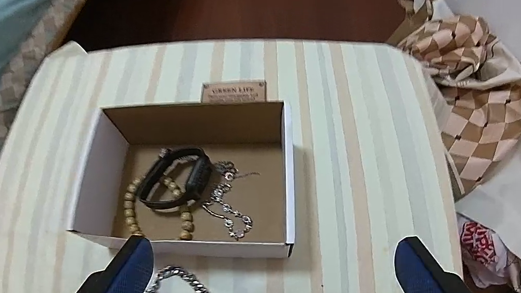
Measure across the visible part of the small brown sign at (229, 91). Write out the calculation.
Actual size ~ 7.5 cm
Opposite edges: (201, 93), (266, 90)
Size in pixels = sqrt((266 - 201)**2 + (93 - 90)**2) = 65 px
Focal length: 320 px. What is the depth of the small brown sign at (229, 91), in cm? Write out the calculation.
Depth = focal length * actual size / size in pixels = 320 * 7.5 / 65 = 36.9 cm
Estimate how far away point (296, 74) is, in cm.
36.7
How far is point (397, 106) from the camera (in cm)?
34.6
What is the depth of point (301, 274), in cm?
26.6
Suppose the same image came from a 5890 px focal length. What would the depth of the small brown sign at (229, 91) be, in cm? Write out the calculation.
Depth = focal length * actual size / size in pixels = 5890 * 7.5 / 65 = 679.6 cm
